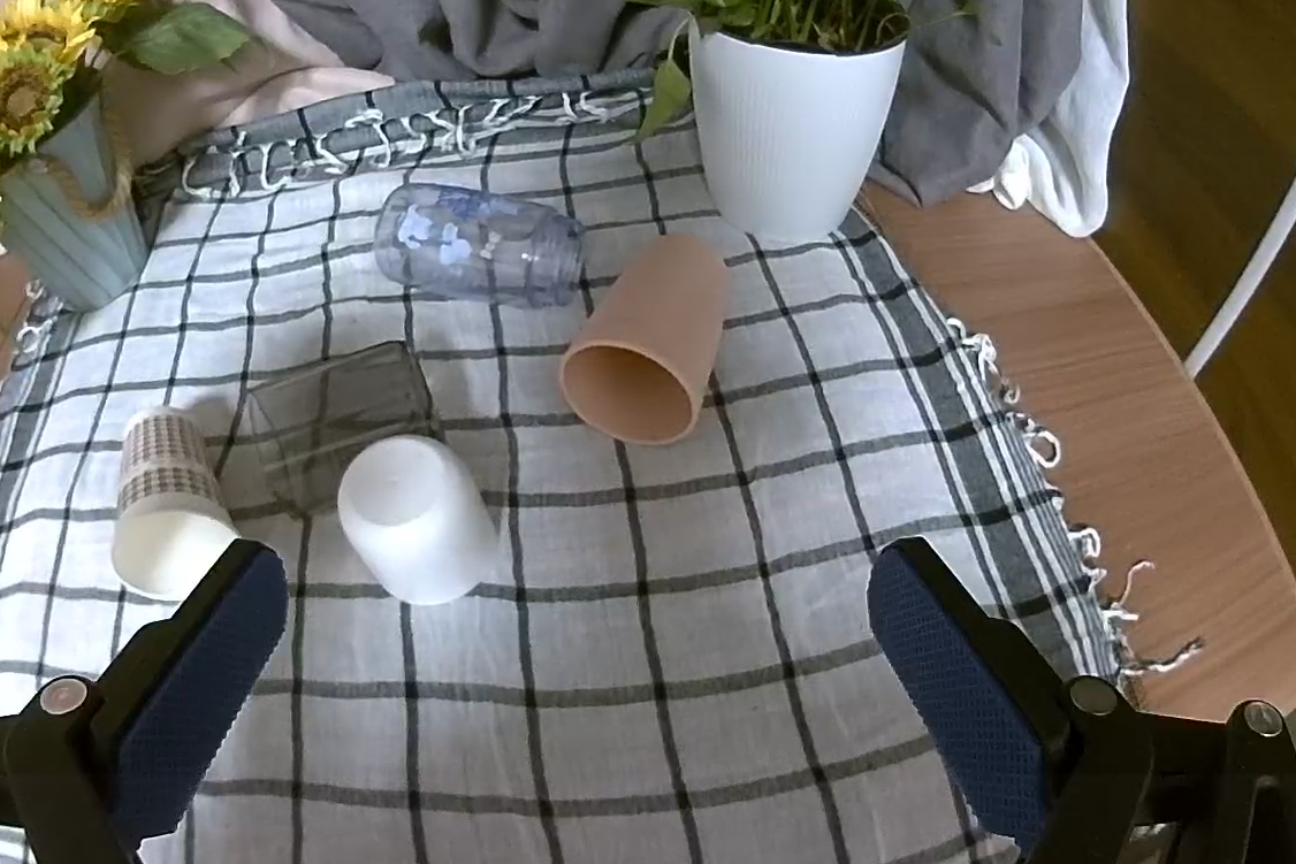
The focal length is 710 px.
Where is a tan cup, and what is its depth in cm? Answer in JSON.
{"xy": [648, 342], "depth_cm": 34.0}
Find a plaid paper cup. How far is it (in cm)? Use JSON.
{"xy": [167, 501], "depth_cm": 30.1}
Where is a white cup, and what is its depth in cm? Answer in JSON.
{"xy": [414, 520], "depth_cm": 29.1}
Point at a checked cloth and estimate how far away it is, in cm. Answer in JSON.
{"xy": [568, 759], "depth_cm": 27.3}
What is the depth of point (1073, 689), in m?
0.061
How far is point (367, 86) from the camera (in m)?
0.582
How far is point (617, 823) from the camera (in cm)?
25.2
